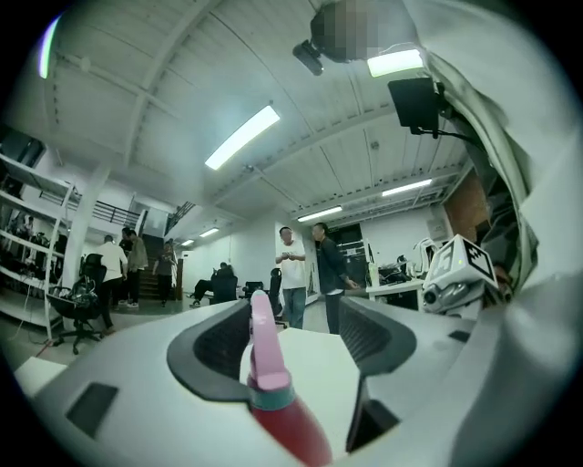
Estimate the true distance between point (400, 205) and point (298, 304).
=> approximately 4.31 m
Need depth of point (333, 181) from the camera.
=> approximately 2.77 m
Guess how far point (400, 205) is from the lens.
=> approximately 3.74 m
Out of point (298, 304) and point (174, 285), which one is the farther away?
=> point (174, 285)
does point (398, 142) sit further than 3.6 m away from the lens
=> no
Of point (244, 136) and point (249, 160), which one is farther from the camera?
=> point (249, 160)
